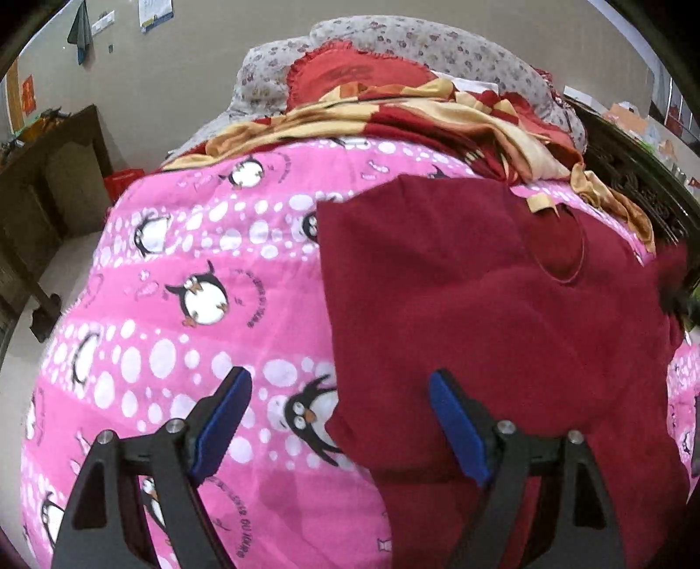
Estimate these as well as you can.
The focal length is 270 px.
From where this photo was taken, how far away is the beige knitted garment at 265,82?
I don't see the beige knitted garment anywhere in the frame.
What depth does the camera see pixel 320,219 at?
186 mm
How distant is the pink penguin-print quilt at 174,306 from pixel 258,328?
61 mm
